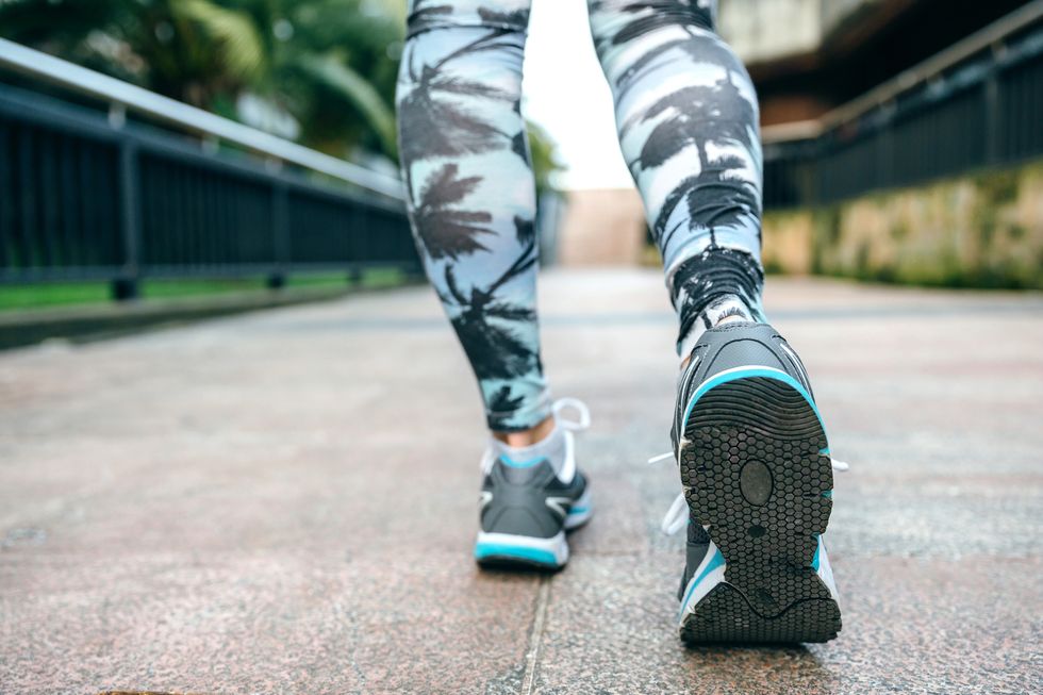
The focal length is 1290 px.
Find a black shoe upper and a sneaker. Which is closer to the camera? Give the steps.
Black shoe upper: pixel (527, 499), depth ≈ 123.3 cm
Sneaker: pixel (754, 494), depth ≈ 96.1 cm
Comparison: 96.1 < 123.3
Closer: sneaker
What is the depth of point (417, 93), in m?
1.231
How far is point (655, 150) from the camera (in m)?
1.171
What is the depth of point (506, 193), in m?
1.213
